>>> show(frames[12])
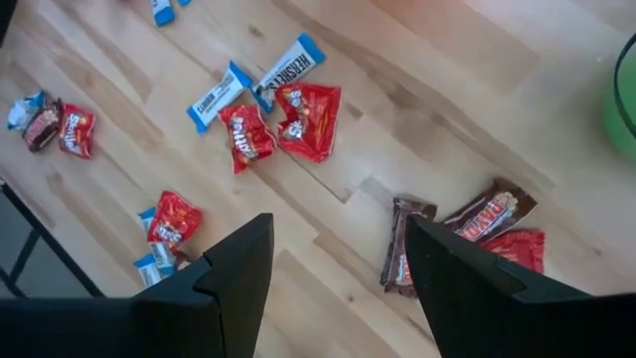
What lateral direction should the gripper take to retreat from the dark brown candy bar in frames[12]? Left.
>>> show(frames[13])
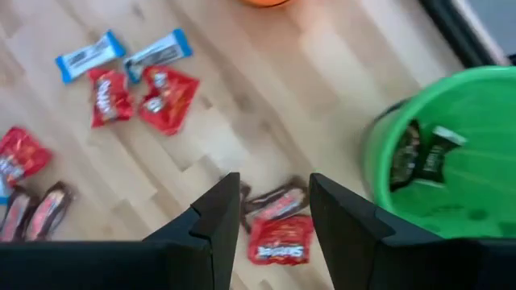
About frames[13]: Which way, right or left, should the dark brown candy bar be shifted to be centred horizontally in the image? Right.
